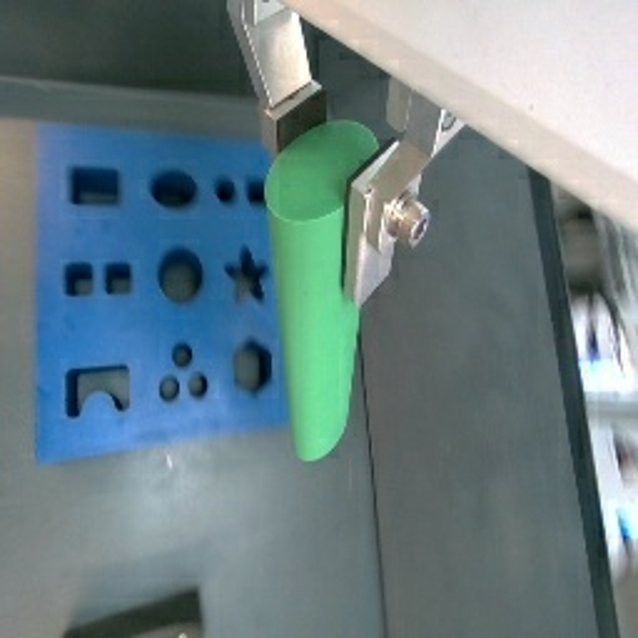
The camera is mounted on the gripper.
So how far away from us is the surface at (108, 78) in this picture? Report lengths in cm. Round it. Approximately 42cm.
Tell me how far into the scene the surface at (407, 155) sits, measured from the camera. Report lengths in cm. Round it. Approximately 11cm.
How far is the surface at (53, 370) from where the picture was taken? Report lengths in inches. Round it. Approximately 13in.
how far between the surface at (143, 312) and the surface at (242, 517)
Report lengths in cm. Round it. Approximately 19cm.
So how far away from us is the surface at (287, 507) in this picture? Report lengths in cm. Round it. Approximately 44cm.
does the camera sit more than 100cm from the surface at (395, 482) Nope.
